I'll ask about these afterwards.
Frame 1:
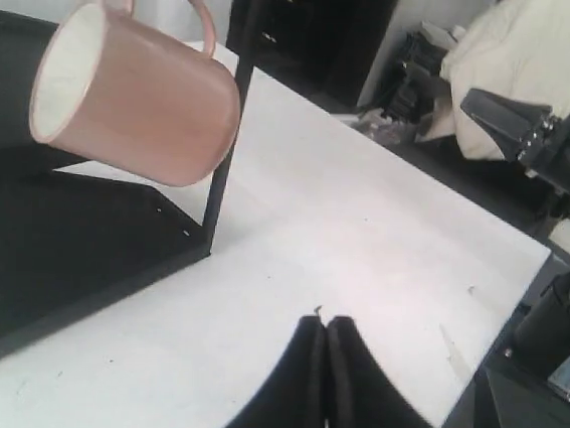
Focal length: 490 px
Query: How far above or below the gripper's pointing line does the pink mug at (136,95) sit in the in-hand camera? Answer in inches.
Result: 1.7 in up
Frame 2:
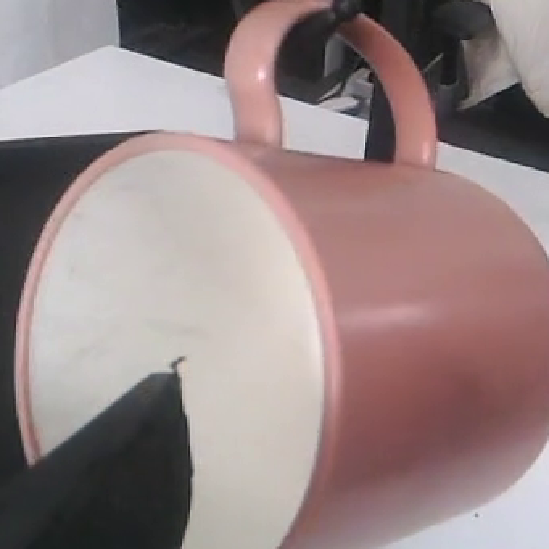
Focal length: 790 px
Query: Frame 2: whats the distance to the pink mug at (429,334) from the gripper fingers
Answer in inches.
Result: 0.8 in
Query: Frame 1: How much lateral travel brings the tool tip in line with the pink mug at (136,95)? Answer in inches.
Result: 3.7 in left
